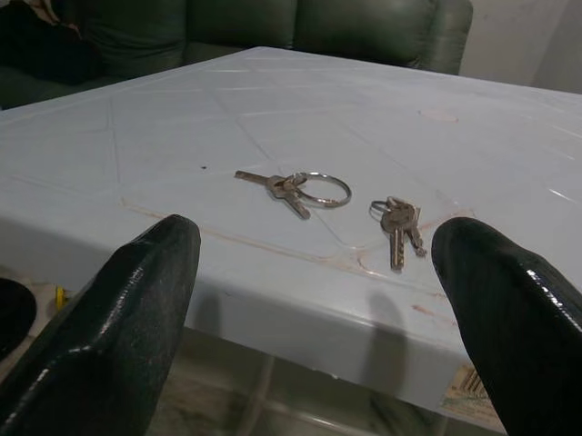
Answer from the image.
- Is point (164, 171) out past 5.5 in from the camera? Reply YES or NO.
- YES.
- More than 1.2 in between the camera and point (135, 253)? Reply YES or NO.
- YES.
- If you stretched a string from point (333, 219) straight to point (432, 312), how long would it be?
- 3.1 in.
